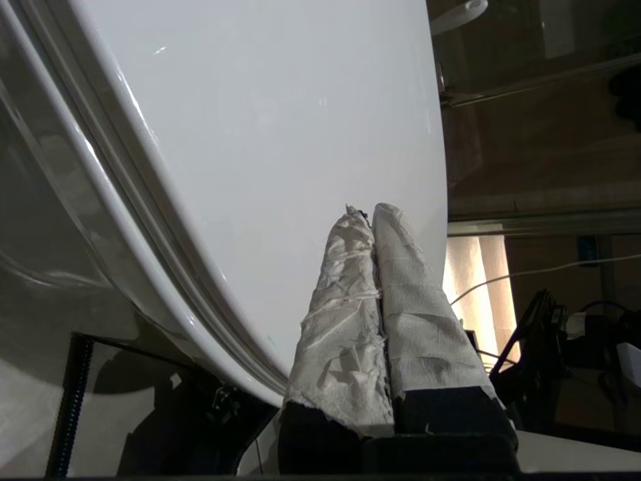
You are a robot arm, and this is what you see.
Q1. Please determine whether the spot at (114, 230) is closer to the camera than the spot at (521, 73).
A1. yes

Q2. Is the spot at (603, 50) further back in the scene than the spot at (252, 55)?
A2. yes

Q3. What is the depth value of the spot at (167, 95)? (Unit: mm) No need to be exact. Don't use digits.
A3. two hundred fourteen millimetres

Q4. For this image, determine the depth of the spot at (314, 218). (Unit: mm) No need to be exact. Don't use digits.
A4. three hundred four millimetres

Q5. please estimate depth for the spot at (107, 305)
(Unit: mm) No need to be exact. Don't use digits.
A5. six hundred thirty-one millimetres

